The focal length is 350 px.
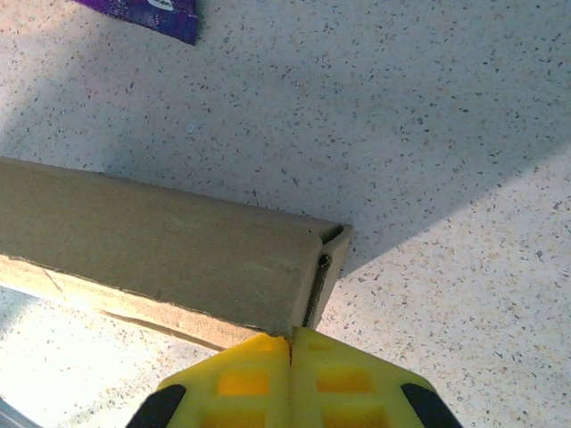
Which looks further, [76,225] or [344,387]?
[76,225]

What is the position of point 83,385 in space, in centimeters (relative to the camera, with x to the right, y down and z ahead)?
(-17.0, 14.0, 28.9)

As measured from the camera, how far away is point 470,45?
0.225 metres

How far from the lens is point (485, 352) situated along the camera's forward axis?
0.728 ft

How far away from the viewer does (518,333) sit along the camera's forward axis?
0.715 feet

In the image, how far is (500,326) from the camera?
8.67 inches

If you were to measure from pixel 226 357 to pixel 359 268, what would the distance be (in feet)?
0.583

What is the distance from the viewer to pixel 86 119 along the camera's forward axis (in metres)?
0.289

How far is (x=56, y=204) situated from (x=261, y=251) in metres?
0.081

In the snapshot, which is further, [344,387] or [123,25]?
[123,25]

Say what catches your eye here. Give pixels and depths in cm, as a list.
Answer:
- box [161, 250]: 10.7 cm

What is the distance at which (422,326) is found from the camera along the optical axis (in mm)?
231

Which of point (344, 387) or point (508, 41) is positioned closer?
point (344, 387)

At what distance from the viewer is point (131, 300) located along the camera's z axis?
9.9cm

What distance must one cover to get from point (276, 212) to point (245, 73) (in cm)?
11.1

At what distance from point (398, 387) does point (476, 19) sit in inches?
9.83

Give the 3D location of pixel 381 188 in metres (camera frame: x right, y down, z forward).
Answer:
(0.064, -0.020, 0.237)

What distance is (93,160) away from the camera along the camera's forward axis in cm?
28.7
